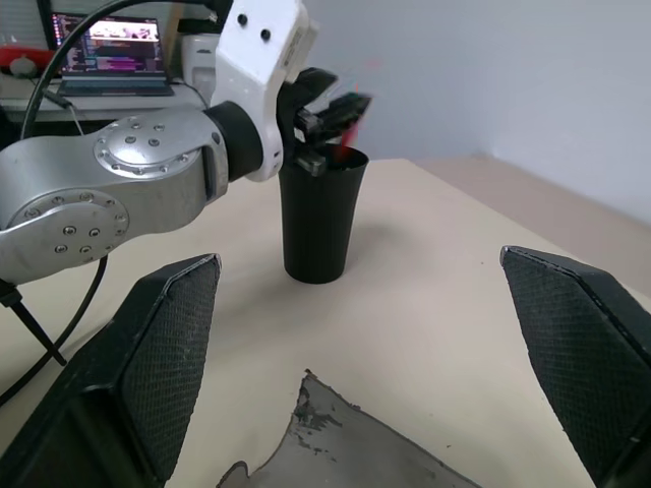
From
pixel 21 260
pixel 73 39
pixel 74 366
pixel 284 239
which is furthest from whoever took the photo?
pixel 284 239

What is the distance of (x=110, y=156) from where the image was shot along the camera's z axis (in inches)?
7.75

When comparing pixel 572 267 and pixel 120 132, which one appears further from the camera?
pixel 120 132

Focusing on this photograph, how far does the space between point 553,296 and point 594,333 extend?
13 millimetres

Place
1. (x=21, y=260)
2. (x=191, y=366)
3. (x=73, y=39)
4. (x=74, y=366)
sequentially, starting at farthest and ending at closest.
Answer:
(x=73, y=39)
(x=21, y=260)
(x=191, y=366)
(x=74, y=366)

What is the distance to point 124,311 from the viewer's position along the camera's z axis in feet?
0.222

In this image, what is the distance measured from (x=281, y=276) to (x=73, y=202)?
0.709 feet

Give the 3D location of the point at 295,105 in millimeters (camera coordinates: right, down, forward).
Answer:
(-16, -88, 253)

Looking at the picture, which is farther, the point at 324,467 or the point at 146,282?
the point at 324,467

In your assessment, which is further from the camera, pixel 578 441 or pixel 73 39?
pixel 73 39

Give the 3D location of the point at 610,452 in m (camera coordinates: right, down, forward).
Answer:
(0.047, 0.034, 0.064)

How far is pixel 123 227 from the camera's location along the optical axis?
0.205 m

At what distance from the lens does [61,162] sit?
187 millimetres

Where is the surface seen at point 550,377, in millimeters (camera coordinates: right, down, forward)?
(47, 27, 80)

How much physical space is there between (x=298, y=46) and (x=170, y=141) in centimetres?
8.7

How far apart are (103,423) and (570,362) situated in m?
0.080

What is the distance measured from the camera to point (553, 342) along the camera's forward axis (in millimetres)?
80

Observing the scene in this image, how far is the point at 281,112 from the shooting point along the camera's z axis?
0.244m

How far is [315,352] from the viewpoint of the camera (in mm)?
295

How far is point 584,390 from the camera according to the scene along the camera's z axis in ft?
0.231

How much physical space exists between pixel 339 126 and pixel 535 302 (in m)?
0.232

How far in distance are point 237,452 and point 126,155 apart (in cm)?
17.0

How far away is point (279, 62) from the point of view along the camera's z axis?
21.5cm
